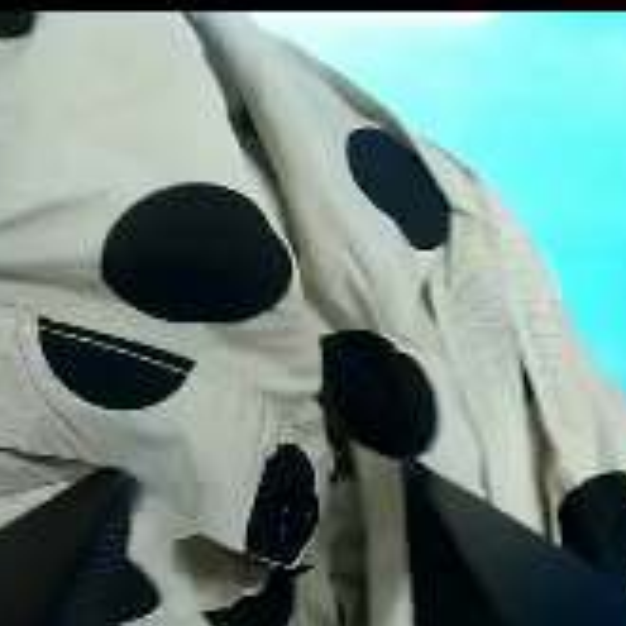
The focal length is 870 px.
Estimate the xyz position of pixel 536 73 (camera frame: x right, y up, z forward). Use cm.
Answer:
(5.7, 6.1, 23.2)

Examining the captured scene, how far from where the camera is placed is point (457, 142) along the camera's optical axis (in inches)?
8.90

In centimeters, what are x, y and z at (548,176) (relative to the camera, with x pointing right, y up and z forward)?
(6.1, 3.5, 23.3)

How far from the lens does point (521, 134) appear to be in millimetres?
231

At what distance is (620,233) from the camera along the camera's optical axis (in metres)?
0.24

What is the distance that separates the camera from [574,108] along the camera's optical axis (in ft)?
0.77

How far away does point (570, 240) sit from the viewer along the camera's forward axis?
235mm

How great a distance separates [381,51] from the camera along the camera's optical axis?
0.22 m

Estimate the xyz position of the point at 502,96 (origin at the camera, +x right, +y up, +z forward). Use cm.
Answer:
(4.8, 5.5, 22.9)

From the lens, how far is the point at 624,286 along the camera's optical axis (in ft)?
0.79

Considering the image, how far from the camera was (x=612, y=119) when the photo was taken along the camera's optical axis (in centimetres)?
23.8

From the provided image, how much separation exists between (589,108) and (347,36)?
0.223 feet

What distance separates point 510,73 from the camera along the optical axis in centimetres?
23.0
